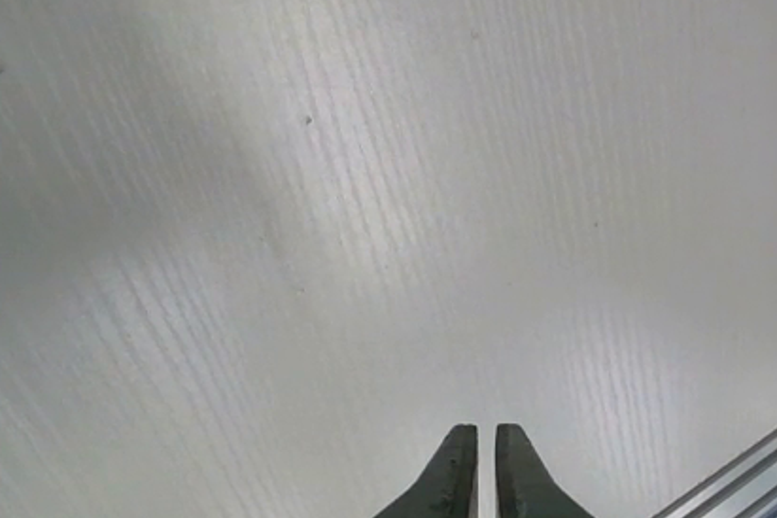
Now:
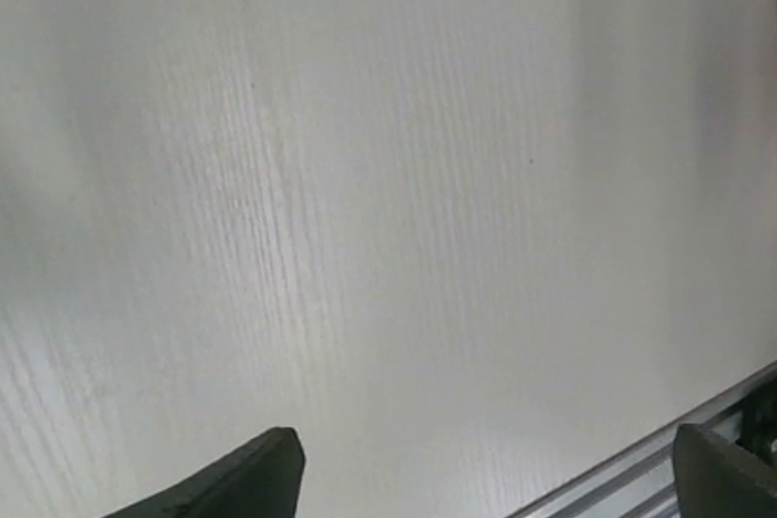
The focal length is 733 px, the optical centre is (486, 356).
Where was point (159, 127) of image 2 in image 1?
[164, 311]
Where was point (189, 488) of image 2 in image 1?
on the gripper
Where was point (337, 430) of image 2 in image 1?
out of view
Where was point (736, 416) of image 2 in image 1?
out of view
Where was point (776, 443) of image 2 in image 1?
out of view
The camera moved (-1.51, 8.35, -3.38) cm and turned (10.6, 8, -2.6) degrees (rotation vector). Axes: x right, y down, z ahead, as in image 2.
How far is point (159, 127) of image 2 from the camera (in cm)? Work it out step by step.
Same point in image 1: (164, 311)
Lens distortion: small
With the camera's turn undone = (164, 311) rotated by (-10.6, -8, 2.6) degrees = (31, 431)
Disparity in y = 431 - 127 = 304 px
Pixels from centre = 431 - 356 = 75 px
Depth = (focal length * move down - pixels from centre * move ahead) / disparity = (733 * 8.35 - 75 * (-3.38)) / 304 = (6120.55 - (-253.5)) / 304 = 6374.05 / 304 = 21.0 cm
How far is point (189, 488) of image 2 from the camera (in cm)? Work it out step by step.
Same point in image 1: it moves with the camera, so can't triangulate
Depth by eye: about 10.9 cm
